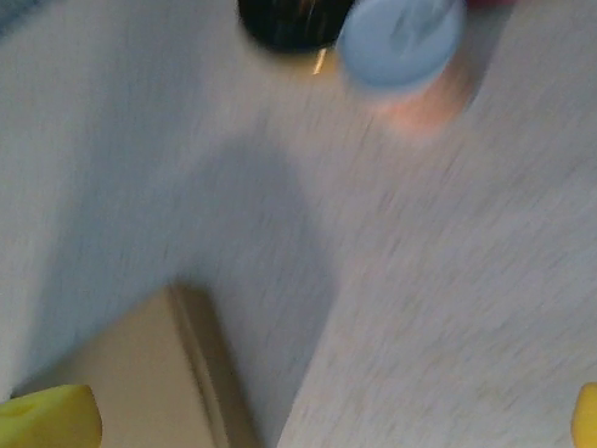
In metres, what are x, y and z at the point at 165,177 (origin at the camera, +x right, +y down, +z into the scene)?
(-0.117, -0.042, 0.433)

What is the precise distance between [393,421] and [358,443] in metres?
0.03

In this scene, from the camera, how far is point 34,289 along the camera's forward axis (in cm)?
49.5

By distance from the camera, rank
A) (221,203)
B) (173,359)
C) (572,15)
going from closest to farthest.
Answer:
(572,15)
(173,359)
(221,203)

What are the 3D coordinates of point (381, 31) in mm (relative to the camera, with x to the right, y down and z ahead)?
(49, -114, 281)

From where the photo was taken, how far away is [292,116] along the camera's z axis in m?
0.38

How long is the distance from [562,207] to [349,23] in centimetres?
16.8

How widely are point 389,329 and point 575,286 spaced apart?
0.11 meters

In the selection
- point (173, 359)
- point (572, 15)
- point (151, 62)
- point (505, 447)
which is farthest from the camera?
point (151, 62)

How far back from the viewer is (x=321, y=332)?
0.33 metres

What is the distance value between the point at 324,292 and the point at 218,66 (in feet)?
0.75

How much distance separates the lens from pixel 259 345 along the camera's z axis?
351 mm

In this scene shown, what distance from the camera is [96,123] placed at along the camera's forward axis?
0.50 metres

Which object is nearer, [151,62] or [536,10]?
[536,10]

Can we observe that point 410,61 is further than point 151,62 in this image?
No

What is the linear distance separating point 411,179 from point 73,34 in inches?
17.47

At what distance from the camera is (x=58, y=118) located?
53.3cm

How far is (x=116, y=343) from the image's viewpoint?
1.197 feet

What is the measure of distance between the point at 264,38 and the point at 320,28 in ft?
0.16

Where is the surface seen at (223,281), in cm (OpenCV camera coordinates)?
(-5.9, 4.6, 37.9)

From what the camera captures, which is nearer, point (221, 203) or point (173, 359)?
point (173, 359)

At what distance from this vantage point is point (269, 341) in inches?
13.66

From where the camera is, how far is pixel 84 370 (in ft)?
1.24
